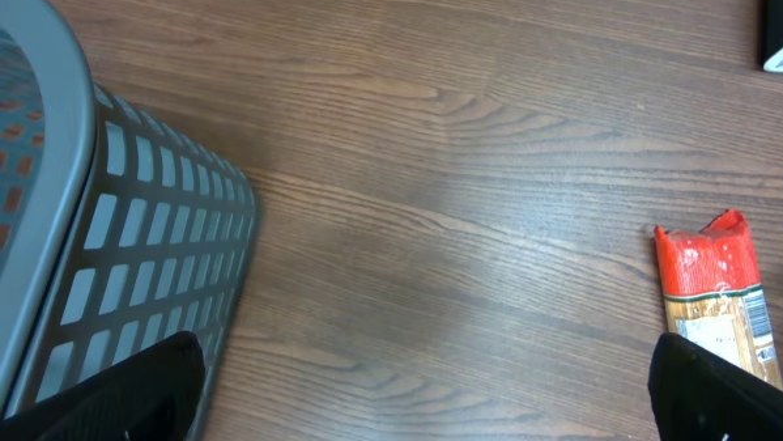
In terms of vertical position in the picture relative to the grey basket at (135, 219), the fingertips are further down.
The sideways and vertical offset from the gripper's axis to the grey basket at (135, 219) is 151 mm left and 32 mm down.
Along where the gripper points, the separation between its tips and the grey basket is 127 mm.
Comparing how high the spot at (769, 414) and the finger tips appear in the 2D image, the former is lower.
